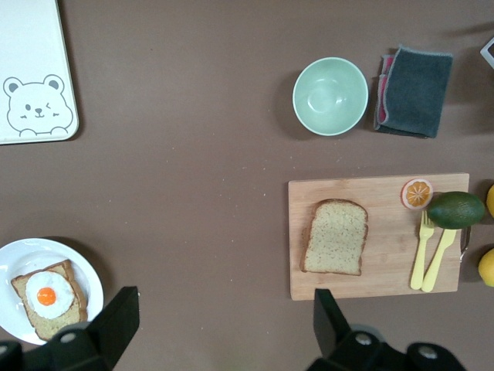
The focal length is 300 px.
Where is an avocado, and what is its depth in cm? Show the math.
Position in the image: (453, 210)
Opposite edges: (456, 191), (456, 229)
Span in pixels = 229 - 191 = 38 px
Real span ≈ 6.4 cm
Depth = focal length · real span / span in pixels = 300 · 6.4 / 38 = 50.5 cm
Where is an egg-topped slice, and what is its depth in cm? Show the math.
Position in the image: (49, 291)
Opposite edges: (32, 275), (65, 311)
Span in pixels = √((65 - 32)² + (311 - 275)²) = 49 px
Real span ≈ 9.2 cm
Depth = focal length · real span / span in pixels = 300 · 9.2 / 49 = 56.3 cm
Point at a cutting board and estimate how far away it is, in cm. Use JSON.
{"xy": [388, 255], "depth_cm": 56.6}
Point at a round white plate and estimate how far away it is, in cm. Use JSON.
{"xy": [23, 256], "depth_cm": 56.3}
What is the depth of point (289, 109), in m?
0.524
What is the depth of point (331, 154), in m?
0.540
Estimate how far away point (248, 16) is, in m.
0.494
